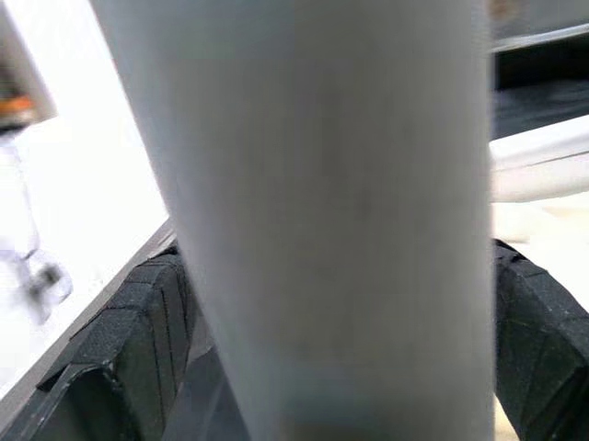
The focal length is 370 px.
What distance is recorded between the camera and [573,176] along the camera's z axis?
30.8 centimetres

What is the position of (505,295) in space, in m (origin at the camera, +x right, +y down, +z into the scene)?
(0.042, 0.016, 0.074)

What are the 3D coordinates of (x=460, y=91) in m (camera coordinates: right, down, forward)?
(0.017, -0.013, 0.037)

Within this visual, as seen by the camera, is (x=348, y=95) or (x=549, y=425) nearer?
(x=348, y=95)

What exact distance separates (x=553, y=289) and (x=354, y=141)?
0.062 metres

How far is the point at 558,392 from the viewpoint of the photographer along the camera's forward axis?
0.205 feet

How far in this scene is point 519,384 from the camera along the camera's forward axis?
0.230 ft

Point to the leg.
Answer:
(322, 221)

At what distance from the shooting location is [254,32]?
2.9 cm

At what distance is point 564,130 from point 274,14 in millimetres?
371

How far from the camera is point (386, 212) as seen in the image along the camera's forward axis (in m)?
0.036

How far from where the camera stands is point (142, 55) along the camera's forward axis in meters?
0.035

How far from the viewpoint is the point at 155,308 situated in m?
0.070

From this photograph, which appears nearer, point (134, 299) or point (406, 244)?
point (406, 244)

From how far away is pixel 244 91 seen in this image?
0.031 metres

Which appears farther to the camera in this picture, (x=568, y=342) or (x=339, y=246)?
(x=568, y=342)

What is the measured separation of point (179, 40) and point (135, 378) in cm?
5.7

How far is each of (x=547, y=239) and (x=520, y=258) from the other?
0.760 feet
